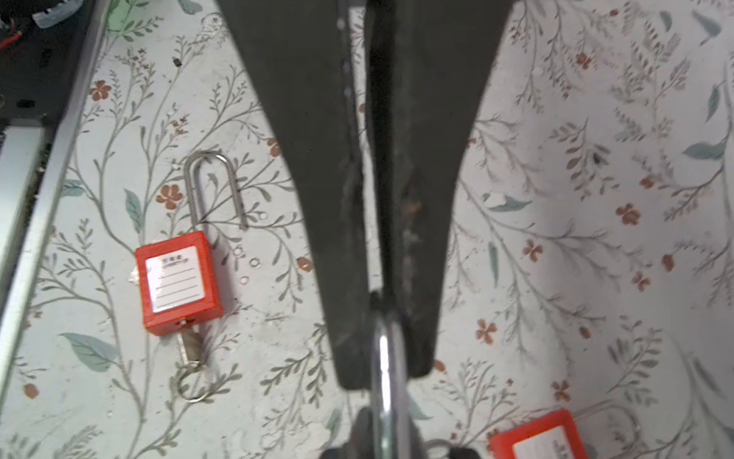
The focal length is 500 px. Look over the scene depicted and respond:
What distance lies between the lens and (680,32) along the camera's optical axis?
1.322ft

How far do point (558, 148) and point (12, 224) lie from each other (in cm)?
36.0

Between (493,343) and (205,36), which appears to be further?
(205,36)

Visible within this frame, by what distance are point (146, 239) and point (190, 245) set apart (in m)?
0.04

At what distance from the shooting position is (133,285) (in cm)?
30.7

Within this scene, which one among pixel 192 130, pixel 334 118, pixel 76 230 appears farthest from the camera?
pixel 192 130

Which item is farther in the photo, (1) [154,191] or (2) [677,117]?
(2) [677,117]

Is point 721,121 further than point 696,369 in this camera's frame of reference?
Yes

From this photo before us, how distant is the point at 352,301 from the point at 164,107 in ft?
1.03

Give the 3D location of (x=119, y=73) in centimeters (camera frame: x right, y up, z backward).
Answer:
(-17.3, 10.4, -35.5)

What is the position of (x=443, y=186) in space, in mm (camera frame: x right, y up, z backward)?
(12, 6, -74)

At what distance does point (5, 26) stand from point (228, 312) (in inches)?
9.54

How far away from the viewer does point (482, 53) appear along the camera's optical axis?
2.63 inches

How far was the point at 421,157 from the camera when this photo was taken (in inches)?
2.82

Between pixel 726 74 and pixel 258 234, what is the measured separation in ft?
1.31

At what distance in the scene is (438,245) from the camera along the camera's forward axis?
0.256 ft

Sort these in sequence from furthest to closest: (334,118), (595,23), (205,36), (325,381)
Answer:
(595,23), (205,36), (325,381), (334,118)

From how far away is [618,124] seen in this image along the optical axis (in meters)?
0.37

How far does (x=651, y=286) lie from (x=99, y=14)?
17.02 inches

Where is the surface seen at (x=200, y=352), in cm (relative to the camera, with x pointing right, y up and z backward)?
(-9.2, -6.3, -29.0)

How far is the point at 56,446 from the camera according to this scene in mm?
277

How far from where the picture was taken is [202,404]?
28.7 centimetres

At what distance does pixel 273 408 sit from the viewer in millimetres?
288
